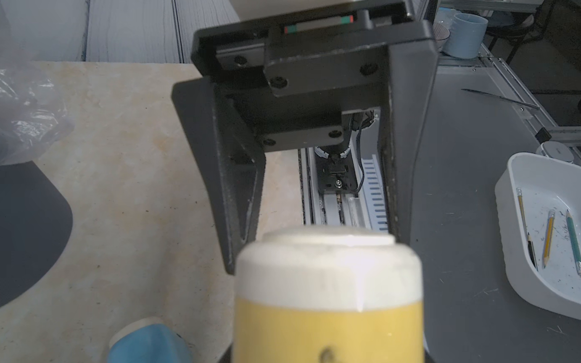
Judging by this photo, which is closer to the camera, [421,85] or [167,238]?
[421,85]

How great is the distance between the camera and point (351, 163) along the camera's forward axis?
1.667 feet

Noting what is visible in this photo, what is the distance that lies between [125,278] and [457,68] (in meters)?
0.837

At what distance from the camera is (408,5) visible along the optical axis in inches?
4.54

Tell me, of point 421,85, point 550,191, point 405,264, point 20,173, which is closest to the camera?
point 405,264

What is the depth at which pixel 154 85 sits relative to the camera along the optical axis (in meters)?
0.638

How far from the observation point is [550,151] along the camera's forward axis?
49.9 cm

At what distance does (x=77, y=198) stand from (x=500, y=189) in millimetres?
692

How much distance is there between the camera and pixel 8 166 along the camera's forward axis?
318 millimetres

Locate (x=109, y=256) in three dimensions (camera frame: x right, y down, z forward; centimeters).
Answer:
(-24.7, 9.6, 41.6)

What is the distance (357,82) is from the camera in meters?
0.127

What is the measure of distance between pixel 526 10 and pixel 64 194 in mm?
1464

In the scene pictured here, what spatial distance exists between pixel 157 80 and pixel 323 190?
1.454 feet

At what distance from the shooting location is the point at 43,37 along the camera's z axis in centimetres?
67.0

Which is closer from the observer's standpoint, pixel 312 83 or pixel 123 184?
pixel 312 83

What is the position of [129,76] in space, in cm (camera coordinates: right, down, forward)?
(-34.6, -21.3, 65.3)

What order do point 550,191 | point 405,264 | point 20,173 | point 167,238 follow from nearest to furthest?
point 405,264 < point 20,173 < point 167,238 < point 550,191

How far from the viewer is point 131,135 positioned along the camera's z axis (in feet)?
1.805

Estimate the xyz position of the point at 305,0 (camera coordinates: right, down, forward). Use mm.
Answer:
(7, -72, 120)

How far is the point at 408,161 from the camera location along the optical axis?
10.7cm

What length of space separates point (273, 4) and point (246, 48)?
0.069 feet

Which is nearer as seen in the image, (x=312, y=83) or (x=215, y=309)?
(x=312, y=83)

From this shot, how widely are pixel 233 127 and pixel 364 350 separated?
0.349ft
